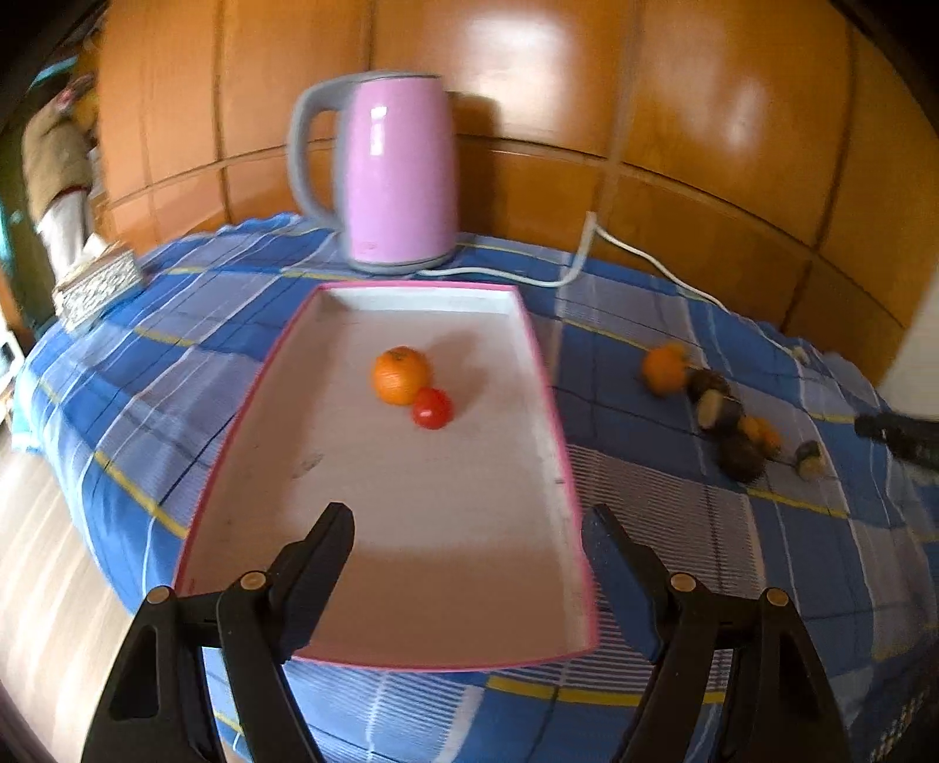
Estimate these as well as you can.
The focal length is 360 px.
| the small red fruit width across | 2.6 cm |
| distance camera to the small red fruit | 21.5 cm |
